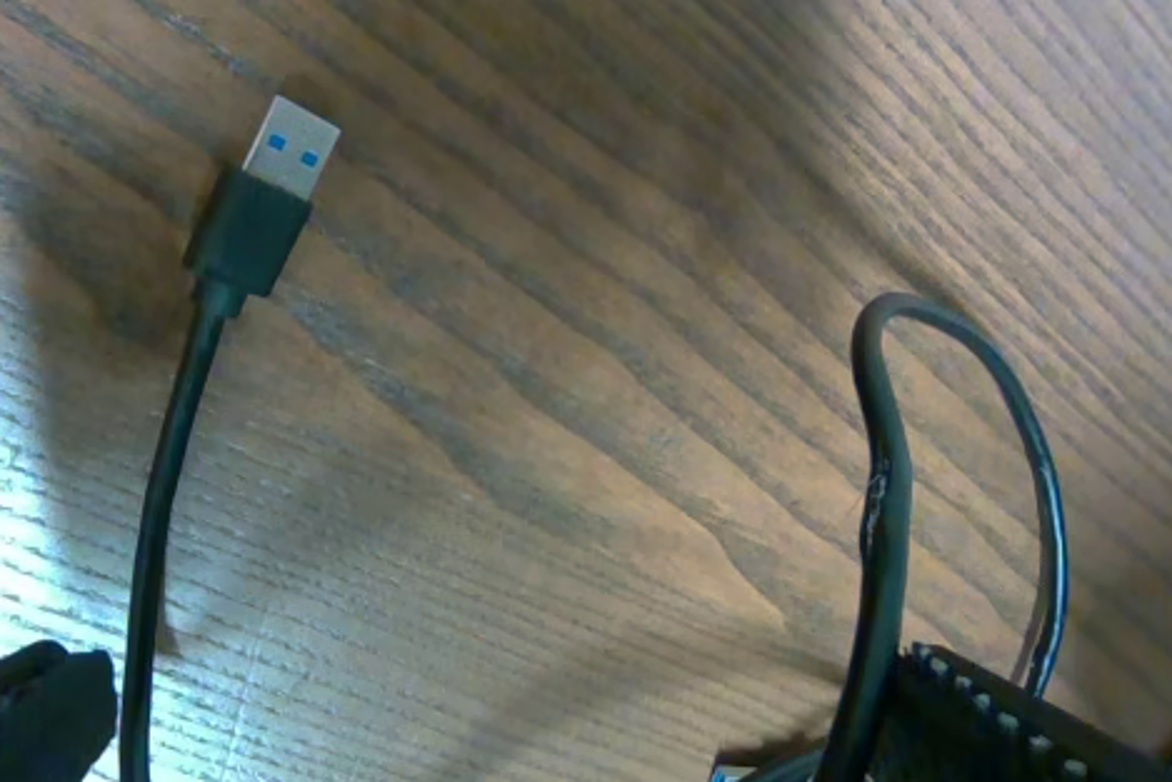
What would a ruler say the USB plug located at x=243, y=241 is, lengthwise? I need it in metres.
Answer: Probably 0.034 m.
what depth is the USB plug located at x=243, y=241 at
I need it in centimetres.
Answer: 12.8 cm.
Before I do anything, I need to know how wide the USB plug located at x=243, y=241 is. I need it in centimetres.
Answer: Just about 1.4 cm.
